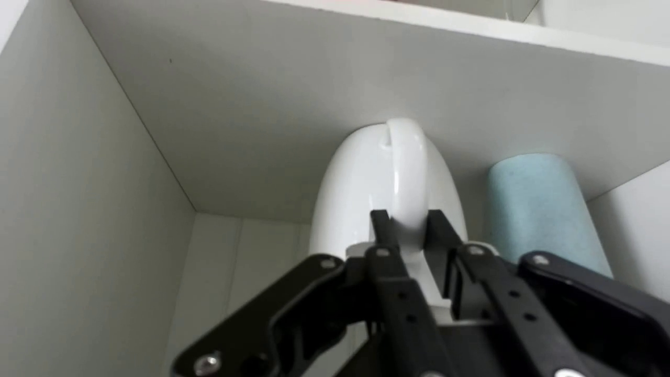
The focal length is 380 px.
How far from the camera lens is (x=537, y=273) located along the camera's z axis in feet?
0.38

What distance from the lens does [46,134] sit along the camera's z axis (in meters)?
0.16

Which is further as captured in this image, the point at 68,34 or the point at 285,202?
the point at 285,202

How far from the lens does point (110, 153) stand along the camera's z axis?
21.5 cm

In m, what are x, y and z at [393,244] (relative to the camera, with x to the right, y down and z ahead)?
(0.020, 0.019, 0.135)

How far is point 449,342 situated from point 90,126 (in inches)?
7.63

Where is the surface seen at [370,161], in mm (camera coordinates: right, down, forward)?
(18, -16, 201)

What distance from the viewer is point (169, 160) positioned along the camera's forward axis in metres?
0.30

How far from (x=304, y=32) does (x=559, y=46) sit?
11.7 centimetres

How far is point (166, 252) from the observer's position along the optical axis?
32.5 cm

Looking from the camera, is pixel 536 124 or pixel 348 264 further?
pixel 536 124

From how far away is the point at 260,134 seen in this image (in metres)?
0.26

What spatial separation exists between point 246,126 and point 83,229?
107 mm

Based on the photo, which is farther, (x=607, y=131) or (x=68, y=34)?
(x=607, y=131)

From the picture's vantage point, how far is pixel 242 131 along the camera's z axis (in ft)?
0.83

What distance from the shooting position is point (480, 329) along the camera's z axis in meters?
0.09

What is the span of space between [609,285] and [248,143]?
0.718 feet

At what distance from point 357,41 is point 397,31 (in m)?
0.02

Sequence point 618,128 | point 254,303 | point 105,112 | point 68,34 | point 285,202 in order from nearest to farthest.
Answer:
point 254,303 → point 68,34 → point 105,112 → point 618,128 → point 285,202

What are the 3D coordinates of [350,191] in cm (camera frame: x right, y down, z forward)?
(0.7, 0.0, 19.9)

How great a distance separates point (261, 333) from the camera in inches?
3.57

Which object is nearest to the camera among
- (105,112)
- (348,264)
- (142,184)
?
(348,264)

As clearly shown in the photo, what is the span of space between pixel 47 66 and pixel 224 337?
5.59 inches
